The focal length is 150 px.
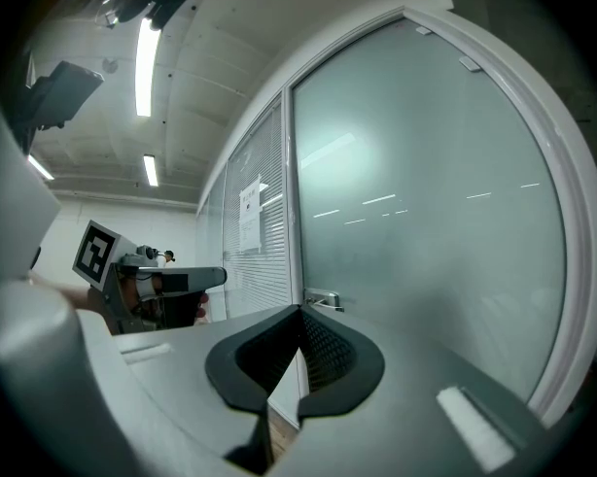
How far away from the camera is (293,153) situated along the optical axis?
2.164 feet

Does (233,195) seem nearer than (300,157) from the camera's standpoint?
No

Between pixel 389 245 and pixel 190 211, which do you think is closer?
pixel 389 245

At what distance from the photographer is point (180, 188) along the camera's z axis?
341.8 cm

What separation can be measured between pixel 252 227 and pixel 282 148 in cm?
49.0

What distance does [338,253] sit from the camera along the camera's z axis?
1.574ft

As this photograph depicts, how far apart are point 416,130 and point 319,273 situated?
56.7 cm

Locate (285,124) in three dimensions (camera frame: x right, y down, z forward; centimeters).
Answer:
(-7.8, -62.9, 68.8)

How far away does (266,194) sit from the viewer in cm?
77.7

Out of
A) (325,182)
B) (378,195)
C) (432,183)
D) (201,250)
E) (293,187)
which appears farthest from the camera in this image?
(201,250)

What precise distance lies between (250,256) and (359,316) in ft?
2.32

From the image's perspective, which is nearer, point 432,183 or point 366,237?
point 432,183

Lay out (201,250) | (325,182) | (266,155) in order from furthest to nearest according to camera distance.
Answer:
(201,250), (266,155), (325,182)

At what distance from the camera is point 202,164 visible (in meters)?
3.02

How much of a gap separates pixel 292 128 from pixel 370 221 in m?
0.66

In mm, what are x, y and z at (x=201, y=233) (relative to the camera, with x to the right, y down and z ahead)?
(-1903, -92, 2600)

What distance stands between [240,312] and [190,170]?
3.96 meters

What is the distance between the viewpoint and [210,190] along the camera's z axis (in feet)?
7.06

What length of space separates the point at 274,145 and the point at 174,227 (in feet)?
14.37

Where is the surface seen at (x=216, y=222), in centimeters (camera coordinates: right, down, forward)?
(-98.1, -18.4, 162.1)

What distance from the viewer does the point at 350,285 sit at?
17.46 inches

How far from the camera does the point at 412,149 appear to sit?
0.974 ft

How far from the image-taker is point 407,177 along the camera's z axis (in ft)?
1.03
